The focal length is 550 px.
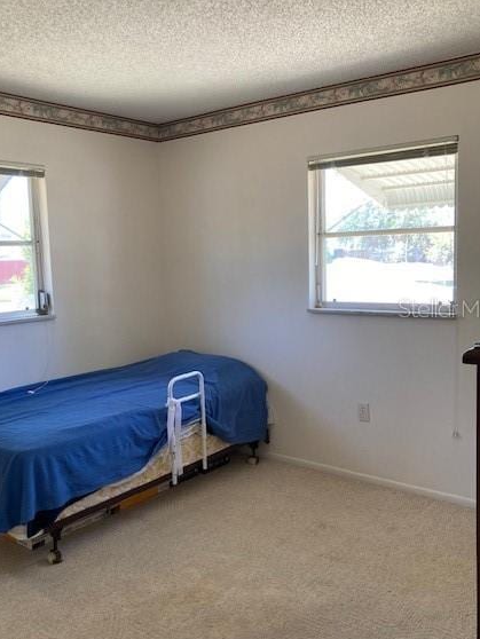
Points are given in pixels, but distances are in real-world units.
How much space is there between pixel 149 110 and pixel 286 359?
6.47ft

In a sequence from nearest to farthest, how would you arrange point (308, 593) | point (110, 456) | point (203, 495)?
point (308, 593) → point (110, 456) → point (203, 495)

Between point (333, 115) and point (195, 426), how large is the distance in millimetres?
2091

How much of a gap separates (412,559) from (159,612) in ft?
3.89

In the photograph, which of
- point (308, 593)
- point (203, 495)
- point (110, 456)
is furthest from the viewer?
point (203, 495)

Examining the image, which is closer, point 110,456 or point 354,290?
point 110,456

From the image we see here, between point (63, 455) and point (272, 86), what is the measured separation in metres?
2.42

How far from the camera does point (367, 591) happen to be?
2.36m

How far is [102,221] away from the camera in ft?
12.8

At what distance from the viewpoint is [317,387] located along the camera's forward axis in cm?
365

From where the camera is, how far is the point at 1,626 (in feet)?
7.14

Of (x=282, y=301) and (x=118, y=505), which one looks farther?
(x=282, y=301)

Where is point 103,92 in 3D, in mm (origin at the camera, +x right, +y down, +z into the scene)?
(-837, -1395, 3326)

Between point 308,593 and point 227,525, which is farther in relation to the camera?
point 227,525

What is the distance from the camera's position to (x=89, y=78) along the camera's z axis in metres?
3.06

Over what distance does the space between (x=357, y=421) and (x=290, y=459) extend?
0.61m

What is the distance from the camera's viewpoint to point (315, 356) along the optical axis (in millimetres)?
3631

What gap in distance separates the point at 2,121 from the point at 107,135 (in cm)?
79

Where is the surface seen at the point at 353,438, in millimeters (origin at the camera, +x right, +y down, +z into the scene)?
(725, 758, 3538)

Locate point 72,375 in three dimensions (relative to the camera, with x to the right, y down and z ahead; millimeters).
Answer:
(-1148, 381, 3755)

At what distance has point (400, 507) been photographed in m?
3.13

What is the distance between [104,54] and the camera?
2691mm

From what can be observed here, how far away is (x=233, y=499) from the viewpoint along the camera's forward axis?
10.8ft
